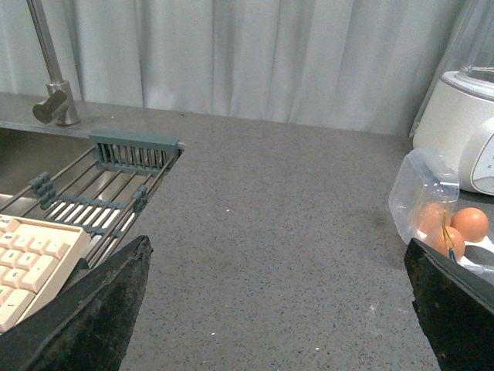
### need the TCP aimed at the keyboard @ (x=32, y=258), camera frame up or down?
Down.

### After a 0.2m push forward along its pointing axis, is the end effector still shy of the keyboard @ (x=32, y=258)? True or false?
False.

### How far do the fingertips need to slide left or right to match up with the keyboard @ (x=32, y=258)? Answer in m.
Left 0.229m.

